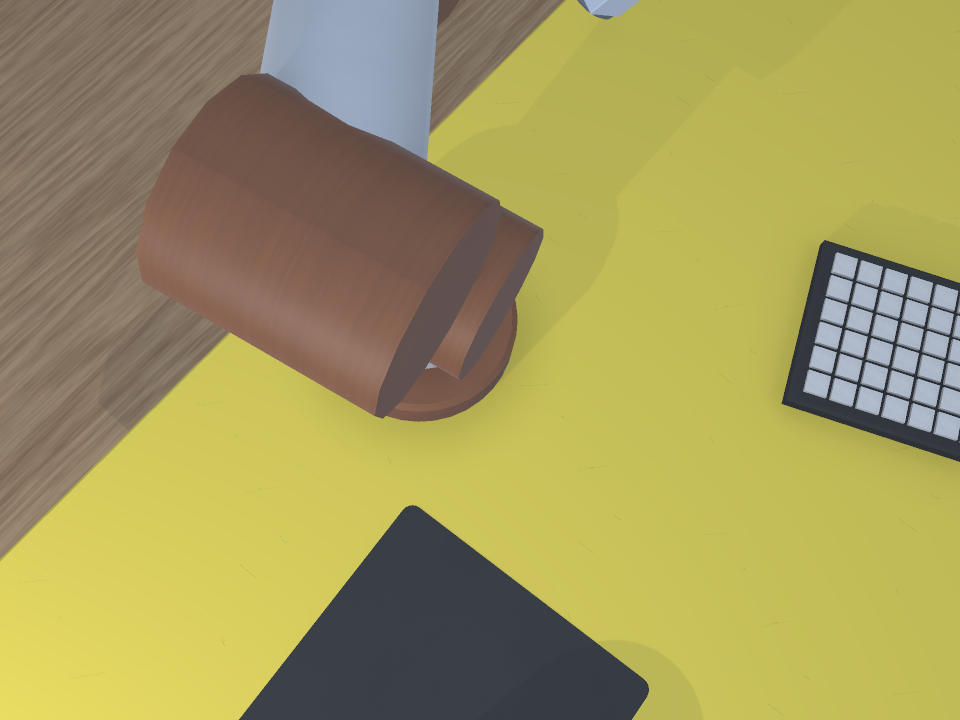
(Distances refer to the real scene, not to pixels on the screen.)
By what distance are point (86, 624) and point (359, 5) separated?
0.444 metres

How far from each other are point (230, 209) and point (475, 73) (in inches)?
54.58

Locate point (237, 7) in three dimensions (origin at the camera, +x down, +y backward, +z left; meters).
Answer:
(-0.568, -1.735, 0.391)

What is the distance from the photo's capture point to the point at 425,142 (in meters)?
0.473

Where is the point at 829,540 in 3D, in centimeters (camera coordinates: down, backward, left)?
(12.4, -74.1, -24.0)

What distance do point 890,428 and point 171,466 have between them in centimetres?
49.7

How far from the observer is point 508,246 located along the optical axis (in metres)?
0.599

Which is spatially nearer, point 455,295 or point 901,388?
point 455,295

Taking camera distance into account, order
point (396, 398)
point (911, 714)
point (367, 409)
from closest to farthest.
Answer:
point (367, 409) < point (396, 398) < point (911, 714)

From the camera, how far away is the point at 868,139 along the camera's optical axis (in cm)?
83.9

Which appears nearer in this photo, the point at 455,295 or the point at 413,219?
the point at 413,219

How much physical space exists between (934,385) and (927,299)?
6.5cm

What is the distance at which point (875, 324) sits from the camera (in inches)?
30.44

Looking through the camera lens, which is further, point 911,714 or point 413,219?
point 911,714

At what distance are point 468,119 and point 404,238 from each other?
1.467 ft

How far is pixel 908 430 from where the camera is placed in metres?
0.754

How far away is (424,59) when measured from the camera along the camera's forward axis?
48.2 cm

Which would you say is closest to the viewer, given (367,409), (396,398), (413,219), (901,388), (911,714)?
(413,219)

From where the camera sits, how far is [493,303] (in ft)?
1.954

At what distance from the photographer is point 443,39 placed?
5.710 ft

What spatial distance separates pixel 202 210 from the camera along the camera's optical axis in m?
0.403

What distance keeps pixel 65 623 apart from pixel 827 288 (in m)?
0.571

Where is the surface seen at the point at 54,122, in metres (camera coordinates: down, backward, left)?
(-0.365, -1.653, 0.653)
